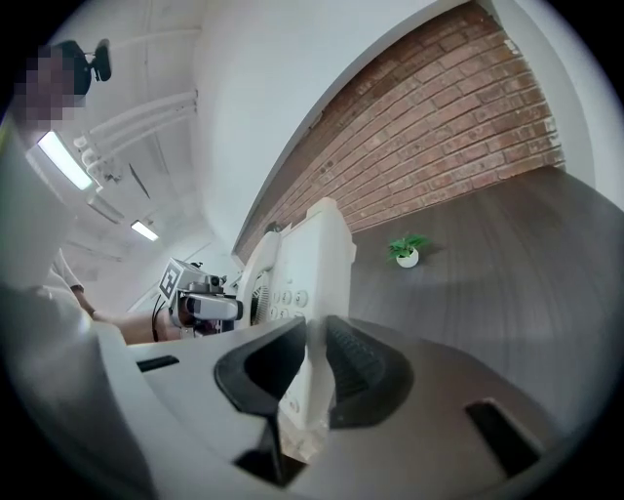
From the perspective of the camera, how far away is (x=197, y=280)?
217 millimetres

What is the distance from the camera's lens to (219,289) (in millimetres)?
248

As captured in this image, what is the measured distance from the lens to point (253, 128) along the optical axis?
0.767 meters

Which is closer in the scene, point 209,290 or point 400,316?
point 209,290

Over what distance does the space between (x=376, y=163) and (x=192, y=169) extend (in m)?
3.175

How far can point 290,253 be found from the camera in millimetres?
158

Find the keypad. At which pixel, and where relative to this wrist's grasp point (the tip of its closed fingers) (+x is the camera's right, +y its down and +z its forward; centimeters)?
(284, 294), offset (-2.6, -0.3, 3.7)

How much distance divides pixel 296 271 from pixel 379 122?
2.422 feet

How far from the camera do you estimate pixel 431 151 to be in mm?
459

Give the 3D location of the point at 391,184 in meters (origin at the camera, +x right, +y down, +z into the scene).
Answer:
(0.367, -0.301, 0.654)

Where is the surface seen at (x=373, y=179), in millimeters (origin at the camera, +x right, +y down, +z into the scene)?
(292, -339, 696)

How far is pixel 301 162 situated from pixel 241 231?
1774mm

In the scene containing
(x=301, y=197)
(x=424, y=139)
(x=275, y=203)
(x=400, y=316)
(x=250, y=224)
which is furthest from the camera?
(x=250, y=224)

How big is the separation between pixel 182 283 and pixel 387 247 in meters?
0.616

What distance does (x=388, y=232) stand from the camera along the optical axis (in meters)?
0.651

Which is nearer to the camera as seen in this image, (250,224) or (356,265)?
(356,265)

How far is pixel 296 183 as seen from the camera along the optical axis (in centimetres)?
103.8

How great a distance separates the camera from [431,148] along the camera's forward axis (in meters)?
0.451
